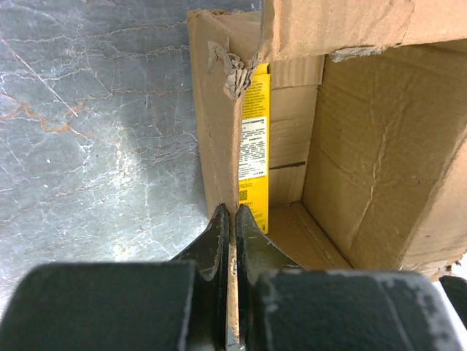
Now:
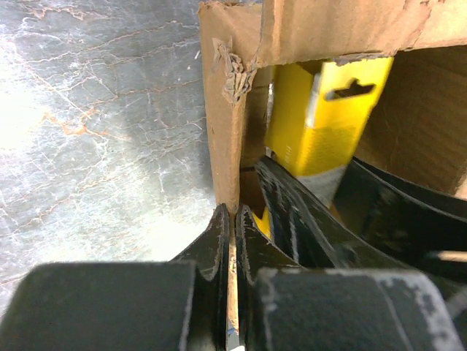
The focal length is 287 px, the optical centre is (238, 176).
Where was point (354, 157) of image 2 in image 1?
moved
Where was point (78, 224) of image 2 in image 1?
[42, 238]
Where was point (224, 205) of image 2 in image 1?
on the gripper
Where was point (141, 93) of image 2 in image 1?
[139, 94]
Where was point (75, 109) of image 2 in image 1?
[60, 103]
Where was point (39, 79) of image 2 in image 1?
[22, 62]
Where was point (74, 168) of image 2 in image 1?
[47, 172]
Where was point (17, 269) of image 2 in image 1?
out of view
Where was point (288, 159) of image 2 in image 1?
moved
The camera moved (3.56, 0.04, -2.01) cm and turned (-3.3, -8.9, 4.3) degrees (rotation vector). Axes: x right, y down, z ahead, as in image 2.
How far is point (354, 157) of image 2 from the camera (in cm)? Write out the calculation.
In image 1: it moved, so can't triangulate
Depth by eye ≈ 16.5 cm
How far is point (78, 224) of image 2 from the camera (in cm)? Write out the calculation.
In image 1: (42, 238)
Lens distortion: small
Corrected for the turn = (42, 238) rotated by (3.3, 8.9, -4.3) degrees = (107, 228)
Shift in x = 107 - 78 = 29 px
Pixels from centre = 107 - 238 = -131 px
Depth = (focal length · move right - pixels from centre · move ahead) / shift = (287 · 3.56 - (-131) · (-2.01)) / 29 = (1021.72 - 263.31) / 29 = 758.41 / 29 = 26.2 cm
